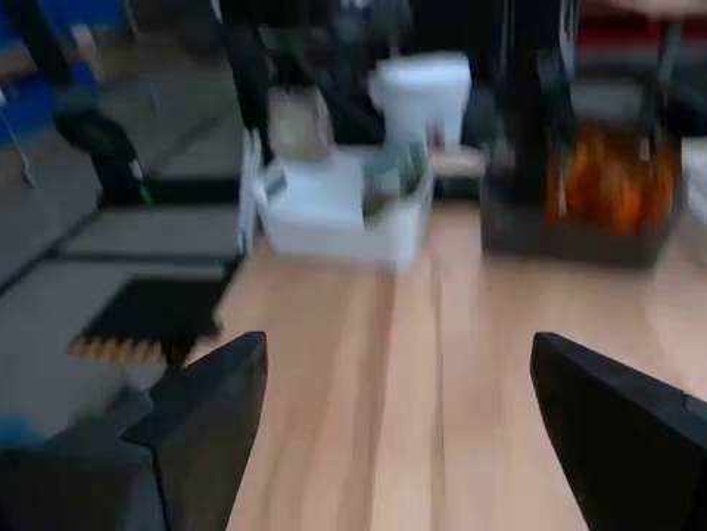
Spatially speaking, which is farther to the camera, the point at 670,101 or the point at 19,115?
the point at 19,115

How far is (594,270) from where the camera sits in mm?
502

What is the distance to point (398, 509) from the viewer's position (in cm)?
31.0

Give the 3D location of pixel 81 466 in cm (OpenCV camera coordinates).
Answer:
(-2.6, 1.9, 4.6)

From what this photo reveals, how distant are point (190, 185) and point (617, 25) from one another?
4.00 m

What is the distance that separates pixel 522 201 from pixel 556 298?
12.1 cm

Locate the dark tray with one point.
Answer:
(579,235)

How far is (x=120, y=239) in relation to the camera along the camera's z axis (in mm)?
2314

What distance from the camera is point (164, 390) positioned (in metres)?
0.07

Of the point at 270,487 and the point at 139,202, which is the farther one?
the point at 139,202

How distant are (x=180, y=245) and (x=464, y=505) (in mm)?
2126

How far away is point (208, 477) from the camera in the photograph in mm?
75

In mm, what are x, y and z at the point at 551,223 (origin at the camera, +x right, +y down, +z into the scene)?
(202, -43, 487)

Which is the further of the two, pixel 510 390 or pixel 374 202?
pixel 374 202

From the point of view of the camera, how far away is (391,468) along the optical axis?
0.34 m

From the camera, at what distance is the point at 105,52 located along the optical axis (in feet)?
12.39

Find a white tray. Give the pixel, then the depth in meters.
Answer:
(338, 221), 0.523 meters

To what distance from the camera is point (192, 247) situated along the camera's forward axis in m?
2.21

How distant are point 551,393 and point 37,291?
2349 mm
